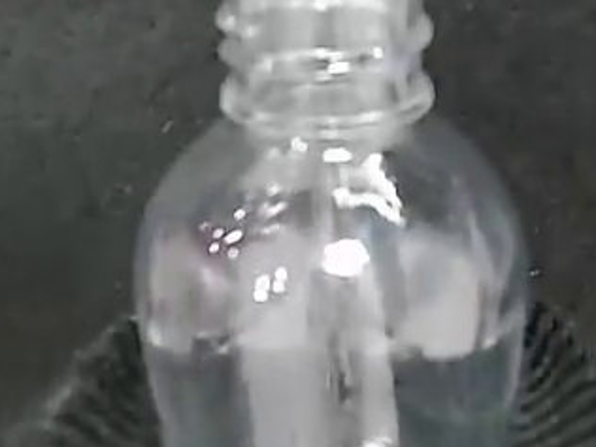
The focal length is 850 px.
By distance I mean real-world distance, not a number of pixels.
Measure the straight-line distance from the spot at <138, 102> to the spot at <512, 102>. about 5.9 cm
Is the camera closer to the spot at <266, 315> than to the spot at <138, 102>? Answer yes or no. yes
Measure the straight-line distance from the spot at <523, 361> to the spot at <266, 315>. about 3.6 cm
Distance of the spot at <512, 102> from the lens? about 13.1 cm
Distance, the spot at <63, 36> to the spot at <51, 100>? about 1.0 cm
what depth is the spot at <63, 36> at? about 13.6 cm
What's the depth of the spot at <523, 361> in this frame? about 11.1 cm
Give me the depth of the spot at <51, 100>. about 14.0 cm
